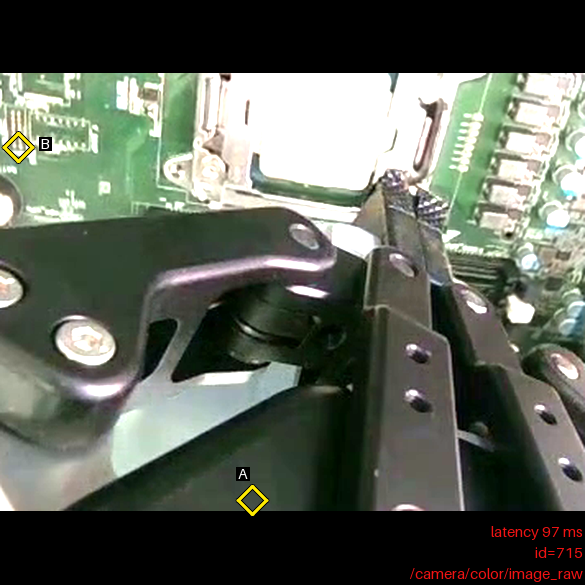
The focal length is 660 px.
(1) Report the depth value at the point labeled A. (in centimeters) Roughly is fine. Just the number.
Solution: 7
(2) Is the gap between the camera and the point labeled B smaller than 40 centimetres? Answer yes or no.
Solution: Yes.
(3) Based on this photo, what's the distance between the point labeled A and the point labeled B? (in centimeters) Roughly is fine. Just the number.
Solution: 20
